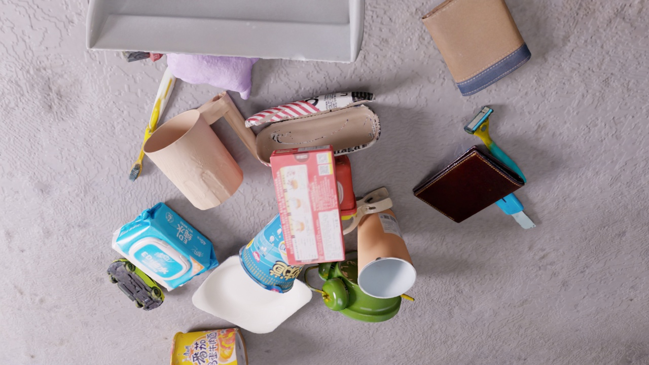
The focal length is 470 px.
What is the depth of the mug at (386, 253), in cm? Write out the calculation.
Endpoints: (389, 208), (389, 298)
True size ≈ 12.8 cm
Size in the image = 298 − 208 = 90 px
Depth = focal length × true size / size in the image = 470 × 12.8 / 90 = 66.8 cm
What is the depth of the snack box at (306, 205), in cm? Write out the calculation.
Endpoints: (300, 148), (313, 263)
True size ≈ 14.6 cm
Size in the image = √((313 − 300)² + (263 − 148)²) = 116 px
Depth = focal length × true size / size in the image = 470 × 14.6 / 116 = 59.2 cm
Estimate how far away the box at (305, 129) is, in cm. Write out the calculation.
Endpoints: (255, 140), (377, 115)
True size ≈ 15.5 cm
Size in the image = √((377 − 255)² + (140 − 115)²) = 125 px
Depth = focal length × true size / size in the image = 470 × 15.5 / 125 = 58.3 cm
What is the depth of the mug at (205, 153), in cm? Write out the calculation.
Endpoints: (160, 170), (242, 115)
True size ≈ 12.7 cm
Size in the image = √((242 − 160)² + (170 − 115)²) = 99 px
Depth = focal length × true size / size in the image = 470 × 12.7 / 99 = 60.3 cm
